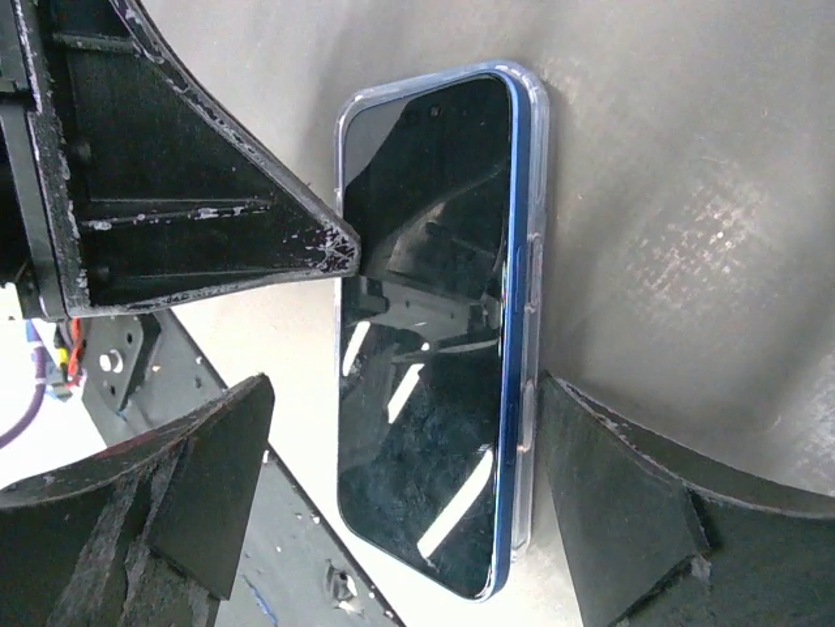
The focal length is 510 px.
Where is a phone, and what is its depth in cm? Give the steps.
Location: (441, 150)
Opposite edges: (442, 73), (442, 584)
Size in pixels = 584 - 73 = 511 px
Actual size ~ 15.4 cm
Distance from the camera = focal length * actual size / size in pixels = 510 * 15.4 / 511 = 15.4 cm
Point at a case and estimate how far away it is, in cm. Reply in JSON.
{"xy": [529, 85], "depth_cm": 13.3}
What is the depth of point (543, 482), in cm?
15.4
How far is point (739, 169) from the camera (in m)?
0.117
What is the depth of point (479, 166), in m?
0.138
